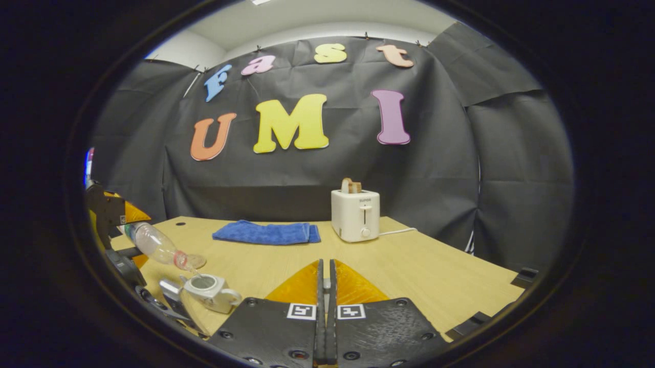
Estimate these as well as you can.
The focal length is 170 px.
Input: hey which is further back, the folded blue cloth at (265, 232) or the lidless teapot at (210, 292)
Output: Probably the folded blue cloth.
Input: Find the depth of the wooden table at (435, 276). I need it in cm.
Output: Roughly 25.0 cm from the viewpoint.
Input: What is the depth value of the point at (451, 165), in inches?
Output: It's about 24.0 in away.
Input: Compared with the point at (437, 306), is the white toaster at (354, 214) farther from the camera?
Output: yes
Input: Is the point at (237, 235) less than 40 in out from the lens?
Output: yes
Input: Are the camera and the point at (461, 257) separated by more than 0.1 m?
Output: yes
